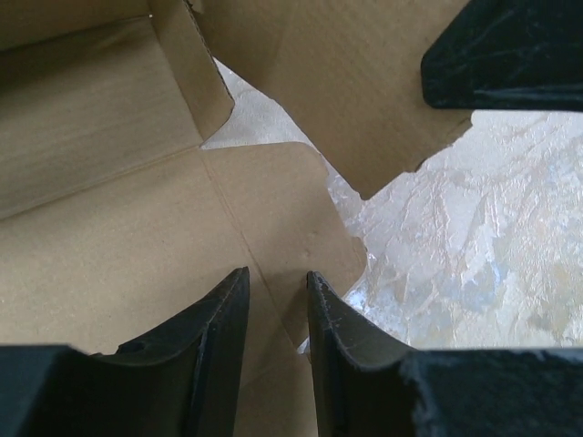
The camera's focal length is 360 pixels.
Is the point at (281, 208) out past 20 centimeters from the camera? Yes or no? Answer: no
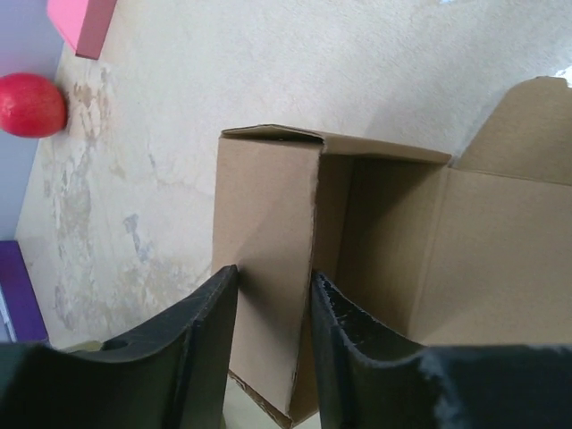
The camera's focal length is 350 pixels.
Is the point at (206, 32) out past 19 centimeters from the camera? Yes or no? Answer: yes
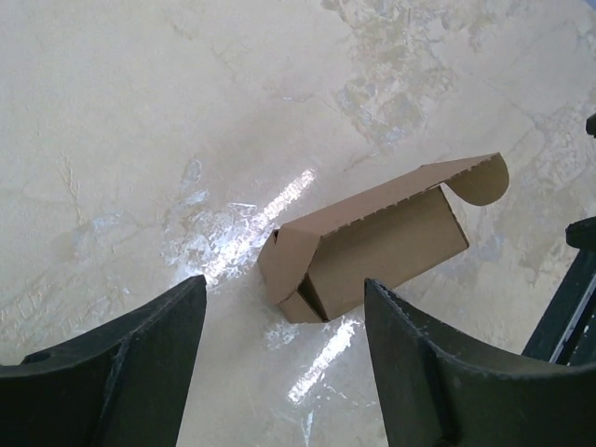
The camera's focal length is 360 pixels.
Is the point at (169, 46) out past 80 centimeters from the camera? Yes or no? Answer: no
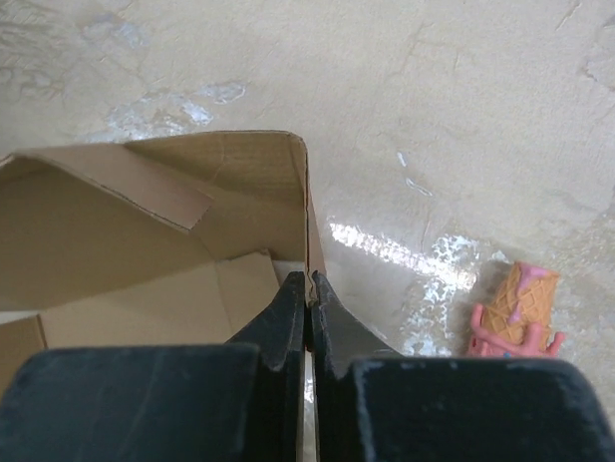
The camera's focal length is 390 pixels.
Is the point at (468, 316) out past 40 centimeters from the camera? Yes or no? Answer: no
